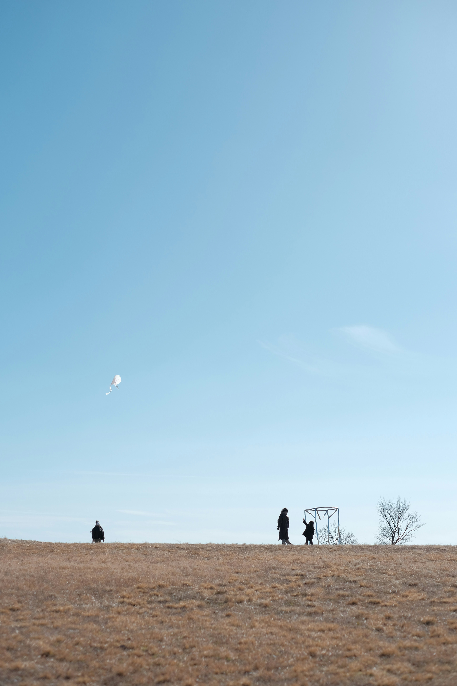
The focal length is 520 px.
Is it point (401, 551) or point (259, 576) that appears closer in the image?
point (259, 576)

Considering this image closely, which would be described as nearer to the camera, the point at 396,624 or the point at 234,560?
the point at 396,624

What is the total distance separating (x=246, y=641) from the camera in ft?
44.4

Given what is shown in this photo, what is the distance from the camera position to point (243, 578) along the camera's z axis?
20.1 metres

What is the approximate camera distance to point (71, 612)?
598 inches

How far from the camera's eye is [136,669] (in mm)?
11602

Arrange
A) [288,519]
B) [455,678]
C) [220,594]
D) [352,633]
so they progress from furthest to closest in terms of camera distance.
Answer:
[288,519]
[220,594]
[352,633]
[455,678]

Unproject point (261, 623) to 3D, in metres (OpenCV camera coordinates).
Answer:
(0.96, 8.16, 14.98)

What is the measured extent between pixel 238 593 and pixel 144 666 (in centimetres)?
680

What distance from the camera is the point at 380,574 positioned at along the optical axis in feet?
67.4

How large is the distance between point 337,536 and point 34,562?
26219 millimetres

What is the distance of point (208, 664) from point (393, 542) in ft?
221

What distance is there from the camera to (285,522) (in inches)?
1227

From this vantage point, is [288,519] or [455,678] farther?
[288,519]

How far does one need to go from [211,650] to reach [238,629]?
1.87 m

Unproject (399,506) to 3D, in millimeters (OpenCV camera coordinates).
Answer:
(24441, 23353, 73562)

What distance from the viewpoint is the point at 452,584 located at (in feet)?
61.4

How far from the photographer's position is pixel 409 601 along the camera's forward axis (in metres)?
16.9

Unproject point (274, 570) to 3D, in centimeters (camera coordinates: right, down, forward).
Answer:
(194, 954, 2161)

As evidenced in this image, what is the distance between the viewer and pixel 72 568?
2095cm

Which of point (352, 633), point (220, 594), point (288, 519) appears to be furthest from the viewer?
point (288, 519)

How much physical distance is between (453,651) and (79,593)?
1153 cm

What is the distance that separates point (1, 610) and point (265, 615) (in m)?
7.71
